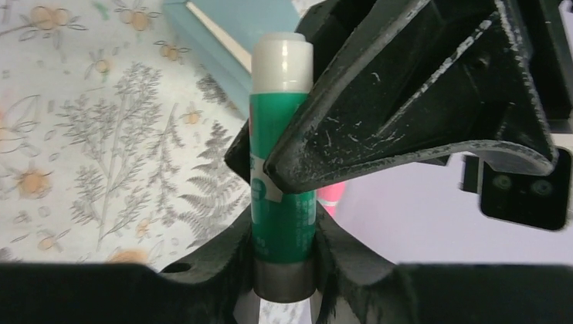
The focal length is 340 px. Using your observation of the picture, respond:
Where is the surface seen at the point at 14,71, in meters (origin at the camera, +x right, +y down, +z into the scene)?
(-0.157, -0.052, 0.191)

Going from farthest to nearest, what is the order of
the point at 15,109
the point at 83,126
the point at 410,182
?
the point at 410,182, the point at 83,126, the point at 15,109

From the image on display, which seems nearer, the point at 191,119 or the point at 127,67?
the point at 127,67

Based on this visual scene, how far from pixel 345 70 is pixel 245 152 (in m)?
0.039

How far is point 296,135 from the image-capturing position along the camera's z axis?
0.083m

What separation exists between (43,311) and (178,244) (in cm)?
33.6

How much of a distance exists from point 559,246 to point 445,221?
0.532ft

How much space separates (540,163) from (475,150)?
0.038 m

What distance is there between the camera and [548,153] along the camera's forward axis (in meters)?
0.128

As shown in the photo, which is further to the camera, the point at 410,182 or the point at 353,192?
the point at 353,192

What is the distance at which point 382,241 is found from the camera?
2.134 feet

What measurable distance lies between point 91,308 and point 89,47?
0.237 m

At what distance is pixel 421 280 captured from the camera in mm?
32

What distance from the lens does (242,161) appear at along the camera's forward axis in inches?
4.09

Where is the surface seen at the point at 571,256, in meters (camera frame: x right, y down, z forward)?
(0.426, 0.142, 0.493)

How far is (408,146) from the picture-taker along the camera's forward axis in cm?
10.5

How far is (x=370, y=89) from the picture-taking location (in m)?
0.093

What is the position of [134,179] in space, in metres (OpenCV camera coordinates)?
(-0.127, 0.015, 0.279)

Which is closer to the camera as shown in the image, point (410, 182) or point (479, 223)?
point (479, 223)

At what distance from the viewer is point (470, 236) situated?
0.569m

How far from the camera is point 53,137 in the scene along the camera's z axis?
0.219 metres

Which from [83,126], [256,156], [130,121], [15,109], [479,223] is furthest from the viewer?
[479,223]

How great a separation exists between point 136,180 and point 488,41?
265 millimetres
